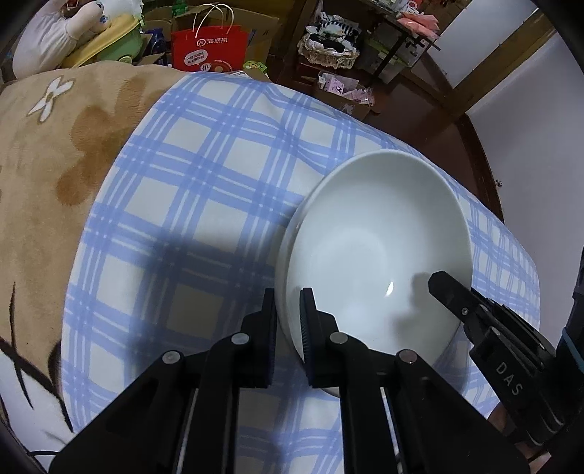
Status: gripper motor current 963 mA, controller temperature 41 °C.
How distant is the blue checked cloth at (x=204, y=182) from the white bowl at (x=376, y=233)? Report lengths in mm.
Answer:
Close to 123mm.
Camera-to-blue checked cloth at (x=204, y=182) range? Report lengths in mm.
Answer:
140mm or so.
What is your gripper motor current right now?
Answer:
My gripper motor current is 963 mA.
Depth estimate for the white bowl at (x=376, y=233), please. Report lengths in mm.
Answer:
Close to 151mm.
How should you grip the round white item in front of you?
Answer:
Gently, by its rim
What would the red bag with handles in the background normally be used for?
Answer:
Carrying things
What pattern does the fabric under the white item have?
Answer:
Blue and white checks
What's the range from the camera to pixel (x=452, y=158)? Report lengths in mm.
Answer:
Close to 1107mm.
